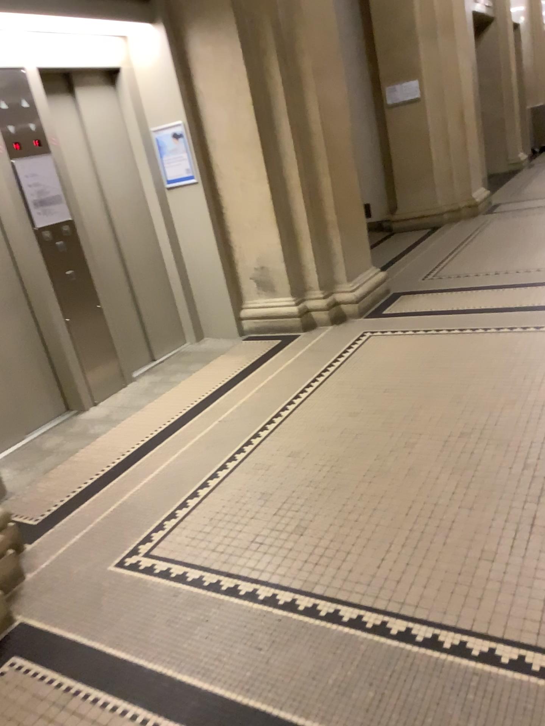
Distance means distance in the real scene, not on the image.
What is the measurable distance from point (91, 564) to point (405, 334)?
104 inches

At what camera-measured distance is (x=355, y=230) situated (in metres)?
4.95

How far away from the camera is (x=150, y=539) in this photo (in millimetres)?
2496

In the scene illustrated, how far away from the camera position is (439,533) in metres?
2.15

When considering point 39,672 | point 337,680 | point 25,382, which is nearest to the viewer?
point 337,680

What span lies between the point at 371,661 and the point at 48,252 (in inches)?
126

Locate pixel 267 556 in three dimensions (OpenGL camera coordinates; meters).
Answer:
(-0.02, -0.75, -2.24)

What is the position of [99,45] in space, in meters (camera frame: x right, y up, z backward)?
(-1.22, 2.20, -4.24)

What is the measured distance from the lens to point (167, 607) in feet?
6.86

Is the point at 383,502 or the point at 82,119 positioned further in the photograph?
the point at 82,119

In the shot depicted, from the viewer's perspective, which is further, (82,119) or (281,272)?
(281,272)

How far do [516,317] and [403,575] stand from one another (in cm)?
258

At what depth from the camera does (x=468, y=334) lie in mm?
3930

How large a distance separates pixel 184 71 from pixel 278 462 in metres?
3.15

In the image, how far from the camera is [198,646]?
188 centimetres

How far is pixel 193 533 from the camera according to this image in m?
2.48

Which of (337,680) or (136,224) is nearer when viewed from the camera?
(337,680)

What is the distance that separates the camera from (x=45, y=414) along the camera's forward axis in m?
4.01

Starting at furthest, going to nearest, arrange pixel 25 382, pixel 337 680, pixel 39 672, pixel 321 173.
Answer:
1. pixel 321 173
2. pixel 25 382
3. pixel 39 672
4. pixel 337 680

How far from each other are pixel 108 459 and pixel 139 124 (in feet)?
8.90

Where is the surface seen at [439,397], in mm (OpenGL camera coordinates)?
(892, -222, -3158)

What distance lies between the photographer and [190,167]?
466cm

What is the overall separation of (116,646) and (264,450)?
1.26 m
